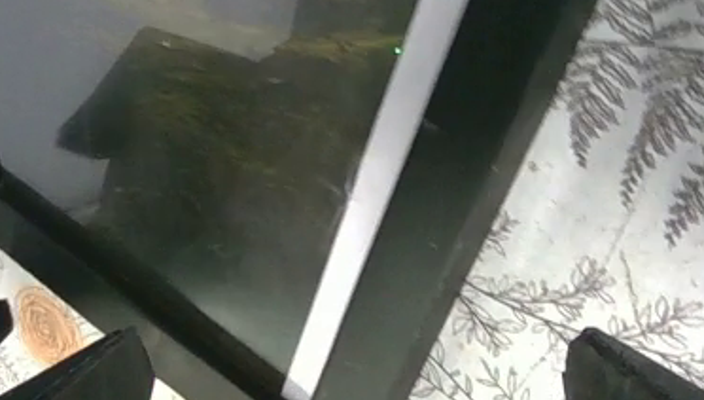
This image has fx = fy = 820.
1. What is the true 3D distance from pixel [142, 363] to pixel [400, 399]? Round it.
Looks like 10 centimetres.
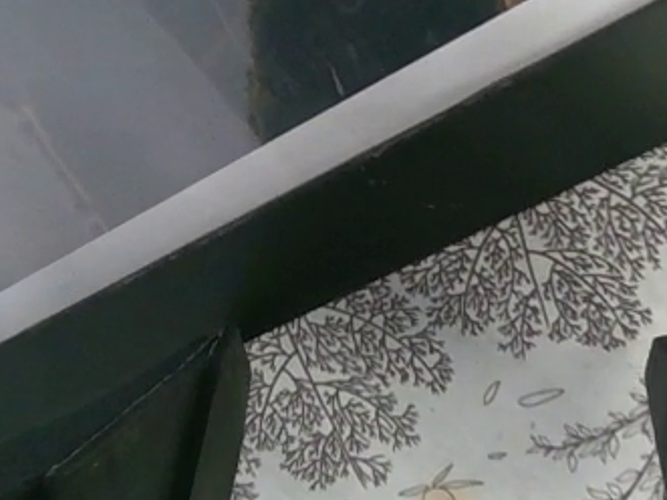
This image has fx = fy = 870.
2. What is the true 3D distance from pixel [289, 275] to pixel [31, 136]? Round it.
Looks like 6 centimetres.
